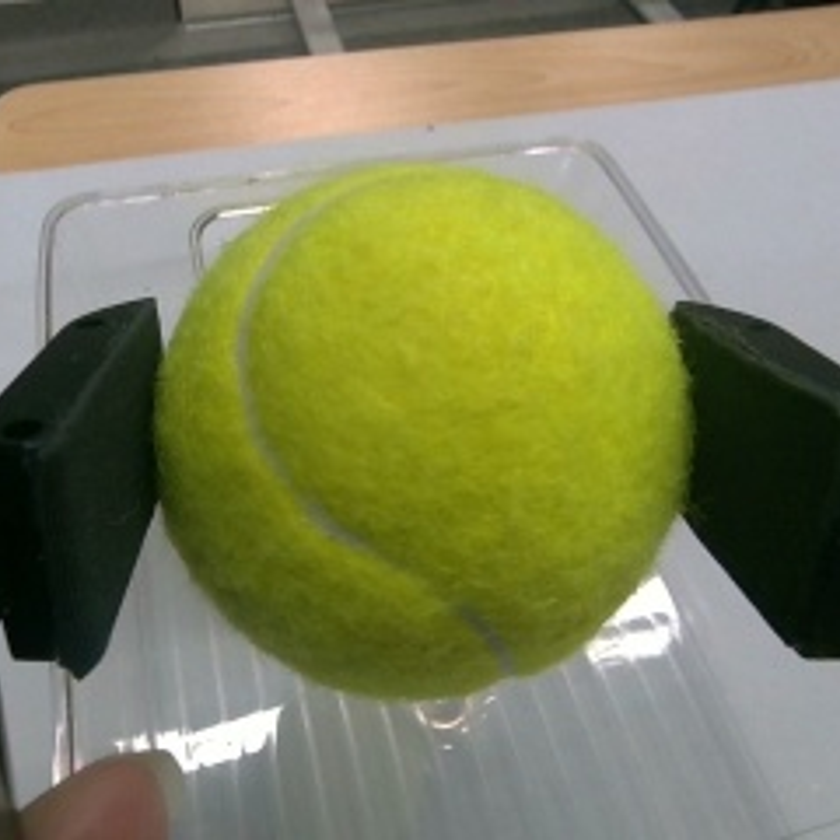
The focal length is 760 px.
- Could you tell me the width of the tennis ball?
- 7 centimeters.
